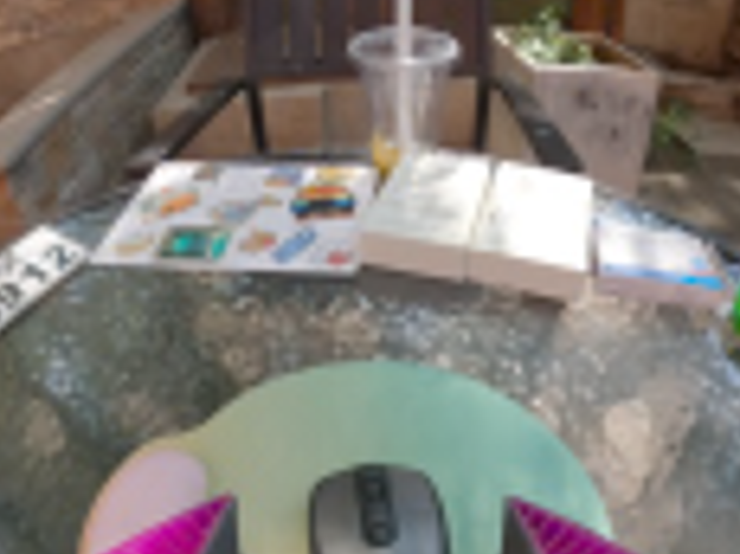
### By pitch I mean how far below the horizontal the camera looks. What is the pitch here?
approximately 40°

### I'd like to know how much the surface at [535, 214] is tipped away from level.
approximately 1°

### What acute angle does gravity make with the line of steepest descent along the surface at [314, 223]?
approximately 89°

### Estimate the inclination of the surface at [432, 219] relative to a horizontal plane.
approximately 0°

